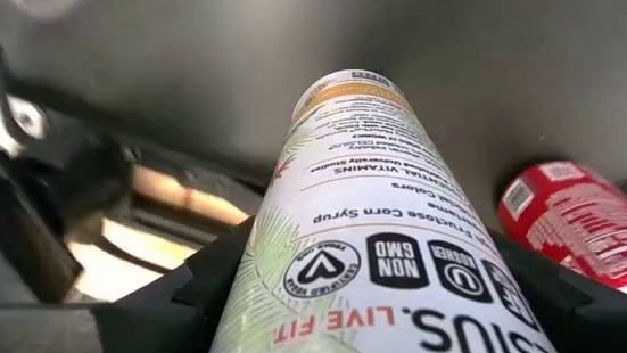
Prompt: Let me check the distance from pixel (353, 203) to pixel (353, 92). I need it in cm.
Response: 6.7 centimeters

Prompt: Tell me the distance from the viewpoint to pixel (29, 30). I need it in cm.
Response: 24.2 centimeters

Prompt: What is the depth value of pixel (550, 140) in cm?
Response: 22.9 centimeters

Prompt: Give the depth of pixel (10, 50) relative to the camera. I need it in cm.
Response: 24.9 centimeters

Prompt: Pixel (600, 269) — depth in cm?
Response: 14.7 centimeters

